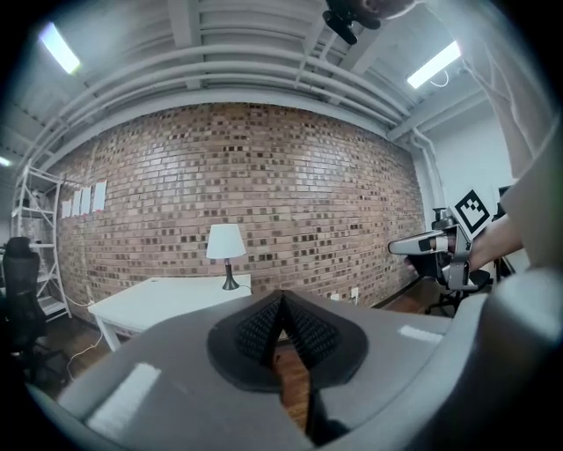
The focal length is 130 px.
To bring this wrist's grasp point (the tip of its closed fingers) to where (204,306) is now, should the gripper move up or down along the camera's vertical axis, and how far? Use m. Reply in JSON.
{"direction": "down", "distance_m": 0.305}

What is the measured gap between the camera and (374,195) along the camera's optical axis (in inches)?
53.52

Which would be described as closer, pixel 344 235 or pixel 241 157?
pixel 241 157

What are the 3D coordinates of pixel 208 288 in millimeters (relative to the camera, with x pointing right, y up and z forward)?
(-434, -372, 686)

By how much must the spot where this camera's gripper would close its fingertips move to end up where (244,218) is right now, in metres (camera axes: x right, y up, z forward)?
(-0.292, 0.112, 0.878)

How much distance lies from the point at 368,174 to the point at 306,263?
1.27 meters

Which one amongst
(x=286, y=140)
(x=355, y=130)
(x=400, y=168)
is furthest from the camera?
(x=400, y=168)

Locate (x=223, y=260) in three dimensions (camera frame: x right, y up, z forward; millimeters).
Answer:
(-437, -259, 931)

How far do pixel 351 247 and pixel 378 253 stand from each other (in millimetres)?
455

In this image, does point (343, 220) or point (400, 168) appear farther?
point (400, 168)

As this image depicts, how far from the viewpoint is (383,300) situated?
1.31 metres

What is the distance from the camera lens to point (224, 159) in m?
0.98

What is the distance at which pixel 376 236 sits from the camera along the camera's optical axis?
132.0cm

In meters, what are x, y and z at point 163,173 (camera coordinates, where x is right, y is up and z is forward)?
(-0.978, 0.429, 0.842)

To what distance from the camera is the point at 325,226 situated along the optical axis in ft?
3.79

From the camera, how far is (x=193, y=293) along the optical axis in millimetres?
602

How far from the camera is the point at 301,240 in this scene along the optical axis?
108.8 centimetres

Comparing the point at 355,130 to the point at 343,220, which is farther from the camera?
the point at 355,130

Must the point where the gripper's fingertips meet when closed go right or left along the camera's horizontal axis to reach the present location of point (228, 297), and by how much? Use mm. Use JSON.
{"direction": "left", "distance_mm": 271}

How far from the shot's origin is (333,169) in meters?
1.23

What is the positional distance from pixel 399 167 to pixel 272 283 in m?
2.49

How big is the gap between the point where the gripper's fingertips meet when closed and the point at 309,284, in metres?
1.10

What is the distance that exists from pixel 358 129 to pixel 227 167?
1754 millimetres

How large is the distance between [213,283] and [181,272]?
12.91 inches

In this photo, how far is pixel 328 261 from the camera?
3.740 ft

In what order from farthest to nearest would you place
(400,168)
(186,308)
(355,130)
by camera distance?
1. (400,168)
2. (355,130)
3. (186,308)

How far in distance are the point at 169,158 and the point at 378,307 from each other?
269.4 cm
